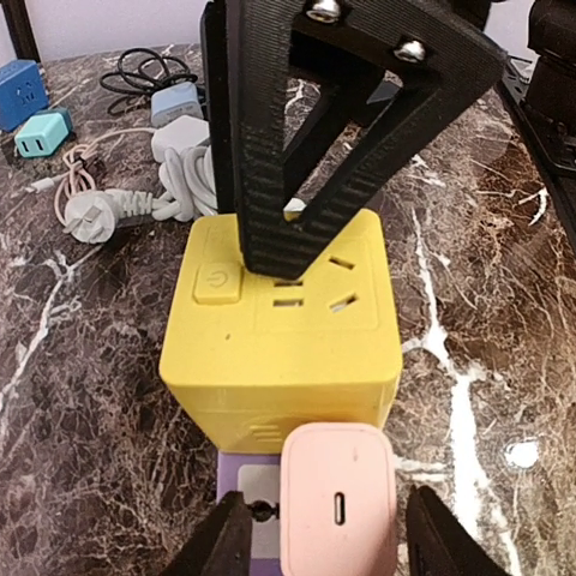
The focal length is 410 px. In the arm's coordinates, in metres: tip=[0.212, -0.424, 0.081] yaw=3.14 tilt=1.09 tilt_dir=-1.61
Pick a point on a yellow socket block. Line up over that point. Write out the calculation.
Yellow socket block: pixel (267, 357)
Going straight down, the gripper lands at: (329, 507)
Offset right in the picture ≈ -0.015 m
Offset up in the picture ≈ 0.032 m
Picture right, in the arm's axes = (cos(yaw), sin(yaw)) = (cos(3.14), sin(3.14)) = (-1.000, 0.002)
Picture up, in the arm's axes = (-sin(yaw), cos(yaw)) = (-0.002, -1.000)
Move = offset right × picture right + offset up × picture up = -0.015 × (-1.000, 0.002) + 0.032 × (-0.002, -1.000) = (0.015, -0.032) m
Goal = tip + move = (0.212, -0.424) + (0.015, -0.032) = (0.227, -0.456) m
Length of the move = √(0.015² + (-0.032)²) = 0.035 m
Already lined up (within 0.02 m)? 0.035 ≥ 0.02, so no
